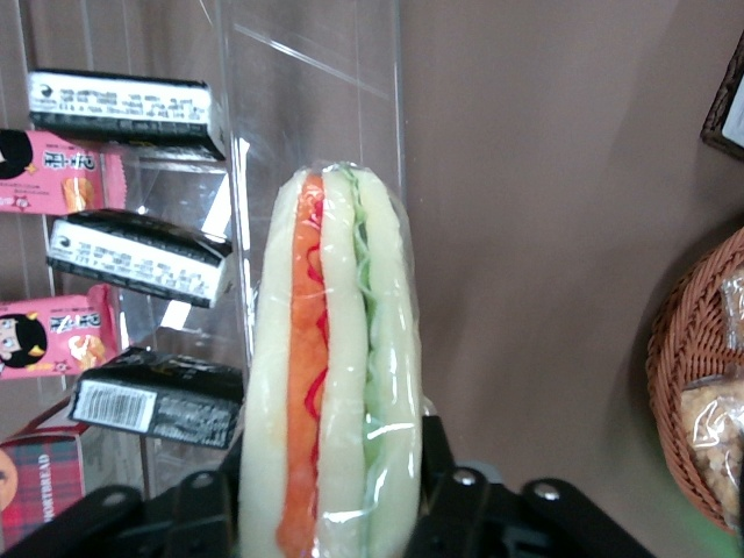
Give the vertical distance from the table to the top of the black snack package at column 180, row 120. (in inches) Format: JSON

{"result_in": 5.6}

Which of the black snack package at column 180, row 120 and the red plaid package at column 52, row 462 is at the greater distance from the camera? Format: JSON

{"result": "red plaid package"}

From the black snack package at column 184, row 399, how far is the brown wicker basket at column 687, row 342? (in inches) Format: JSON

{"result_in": 14.0}

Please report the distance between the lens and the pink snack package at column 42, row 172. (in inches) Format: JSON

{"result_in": 10.4}

